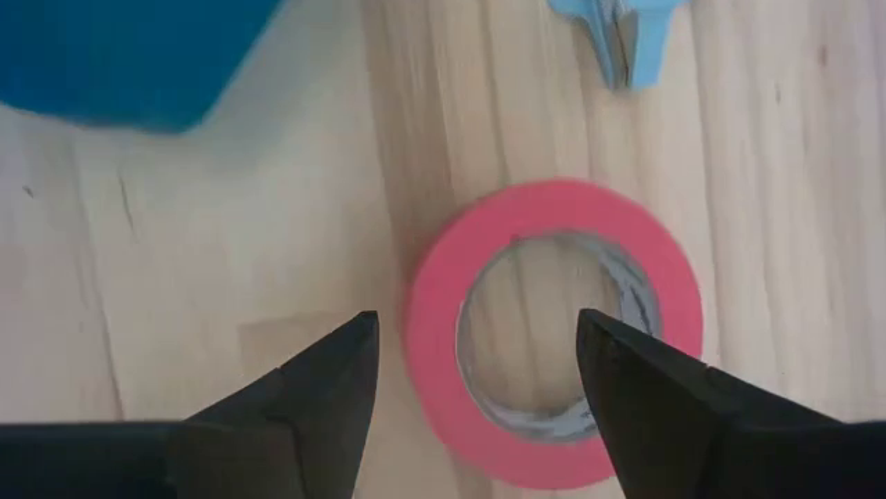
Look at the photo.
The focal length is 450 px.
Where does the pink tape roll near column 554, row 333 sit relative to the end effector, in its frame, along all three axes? right 0.039 m / down 0.045 m / forward 0.073 m
